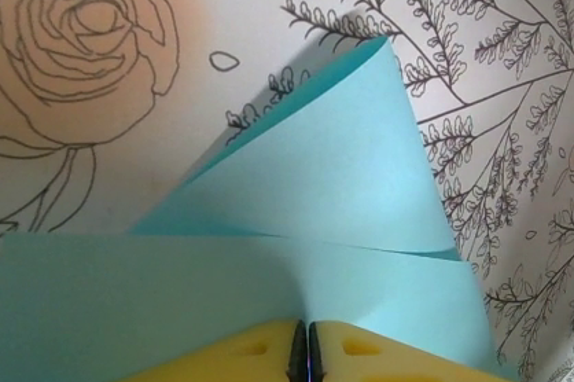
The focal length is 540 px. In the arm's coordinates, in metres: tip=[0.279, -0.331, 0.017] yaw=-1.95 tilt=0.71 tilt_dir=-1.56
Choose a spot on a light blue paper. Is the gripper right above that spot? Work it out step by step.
Light blue paper: at (85, 311)
Spot straight below the gripper: (298, 338)
Error right in the image ≈ -0.037 m
Error up in the image ≈ 0.019 m
Image right, in the arm's axes = (cos(yaw), sin(yaw)) = (cos(-1.95), sin(-1.95)) = (-0.370, -0.929)
Image up, in the arm's axes = (-sin(yaw), cos(yaw)) = (0.929, -0.370)
Move = error right * image right + error up * image up = -0.037 * (-0.370, -0.929) + 0.019 * (0.929, -0.370) = (0.031, 0.027) m
New position = tip + move = (0.279, -0.331) + (0.031, 0.027) = (0.310, -0.304) m
Distance to move = sqrt(0.031^2 + 0.027^2) = 0.041 m
Lined up (within 0.02 m)? 0.041 >= 0.02, so no
